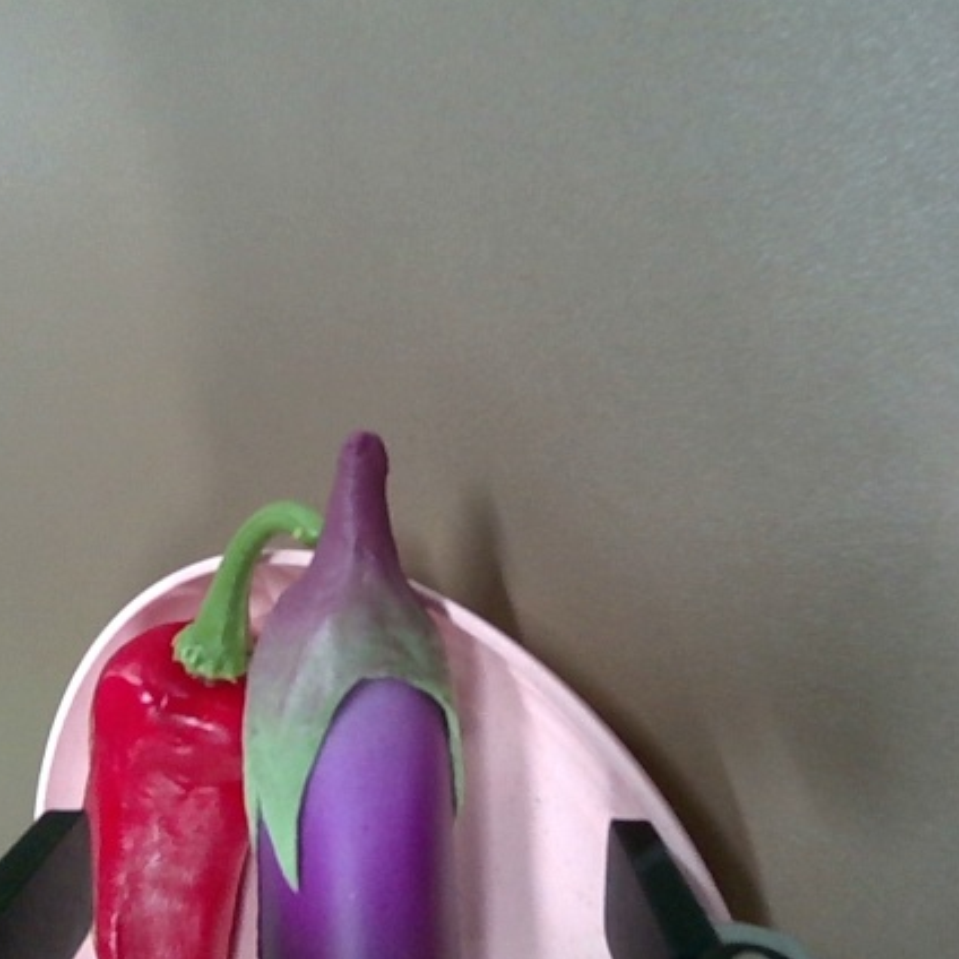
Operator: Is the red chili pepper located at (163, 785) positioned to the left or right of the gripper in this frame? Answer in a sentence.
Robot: Aligning the TCP with the red chili pepper located at (163, 785) requires a shift to the left.
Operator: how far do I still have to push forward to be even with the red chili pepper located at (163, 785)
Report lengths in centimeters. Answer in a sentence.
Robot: Moving straight along its axis, the tool tip reaches the level of the red chili pepper located at (163, 785) after 2.8 centimeters.
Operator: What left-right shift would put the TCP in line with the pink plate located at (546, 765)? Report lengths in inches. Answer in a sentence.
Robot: Laterally, the pink plate located at (546, 765) lies away from the gripper tips by 1.5 inches to the right.
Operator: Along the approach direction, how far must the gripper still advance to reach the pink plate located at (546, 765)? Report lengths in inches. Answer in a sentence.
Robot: Counting only the direction the gripper points, the pink plate located at (546, 765) is ahead of the jaw tips by 0.4 inches.
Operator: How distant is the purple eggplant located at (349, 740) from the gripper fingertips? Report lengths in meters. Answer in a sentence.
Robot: Measured from the fingertips, the purple eggplant located at (349, 740) is 0.041 meters away.
